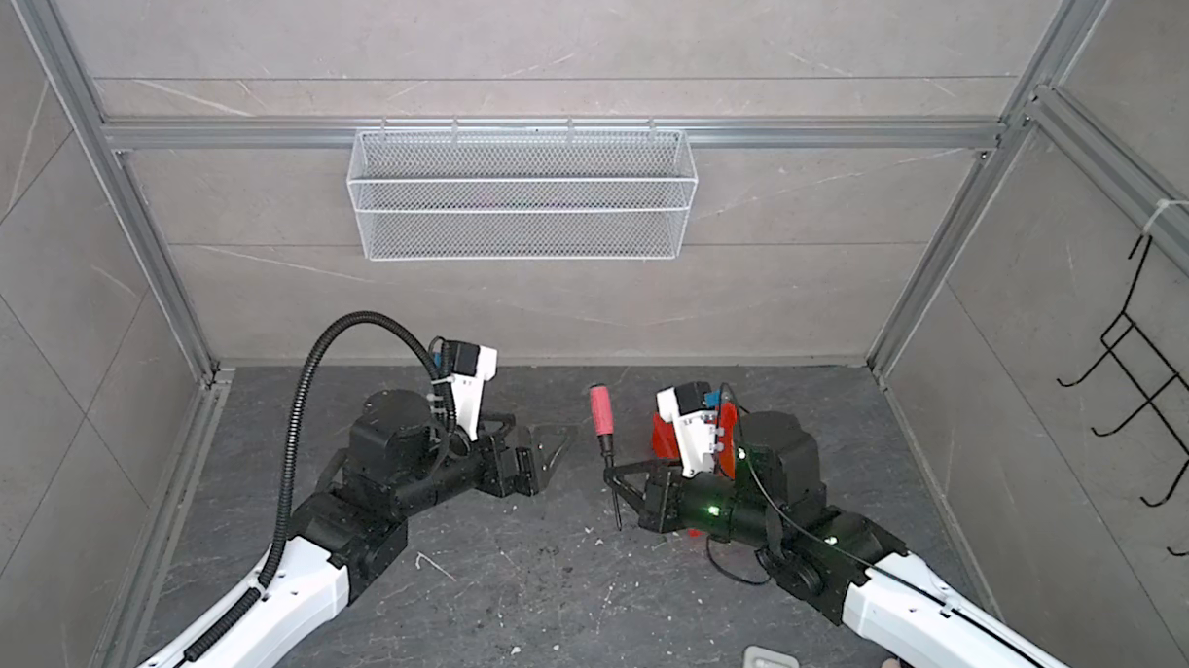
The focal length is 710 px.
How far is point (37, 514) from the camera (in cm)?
83.8
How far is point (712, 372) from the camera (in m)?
1.24
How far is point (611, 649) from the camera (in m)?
0.91
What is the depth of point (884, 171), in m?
1.00
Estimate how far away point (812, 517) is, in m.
0.61
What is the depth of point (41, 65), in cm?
84.9
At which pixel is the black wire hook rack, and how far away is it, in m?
(1126, 348), 0.789 m
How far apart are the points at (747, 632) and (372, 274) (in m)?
0.79
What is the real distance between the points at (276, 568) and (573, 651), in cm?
49.5
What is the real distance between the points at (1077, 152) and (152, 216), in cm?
120.6
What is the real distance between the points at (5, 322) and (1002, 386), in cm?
126.4
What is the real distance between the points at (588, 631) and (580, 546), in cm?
12.4
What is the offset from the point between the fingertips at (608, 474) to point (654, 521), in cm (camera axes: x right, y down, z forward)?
3.1, 3.9, -9.5
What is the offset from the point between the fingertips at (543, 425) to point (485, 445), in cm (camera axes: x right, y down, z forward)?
-5.8, 1.9, -8.9
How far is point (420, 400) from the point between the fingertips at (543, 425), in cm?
18.4
